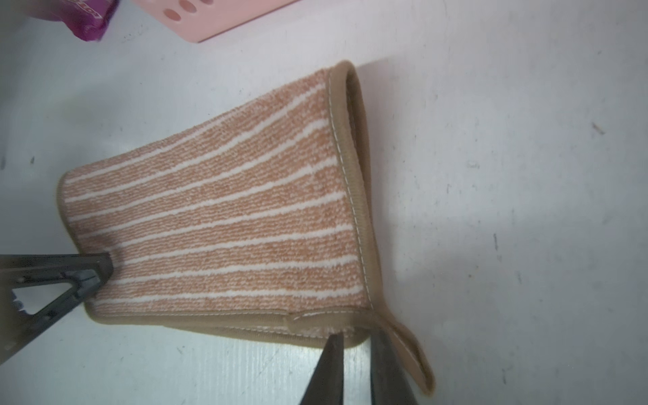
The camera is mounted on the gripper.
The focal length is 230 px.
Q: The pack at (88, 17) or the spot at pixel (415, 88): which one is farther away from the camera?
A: the pack at (88, 17)
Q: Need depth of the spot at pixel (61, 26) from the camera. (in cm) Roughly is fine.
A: 26 centimetres
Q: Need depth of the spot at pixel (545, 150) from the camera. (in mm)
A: 88 millimetres
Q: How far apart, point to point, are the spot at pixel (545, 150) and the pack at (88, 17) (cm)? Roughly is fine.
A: 37 centimetres
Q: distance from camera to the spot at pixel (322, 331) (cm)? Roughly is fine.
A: 11 centimetres
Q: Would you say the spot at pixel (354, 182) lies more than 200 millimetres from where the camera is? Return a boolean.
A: false
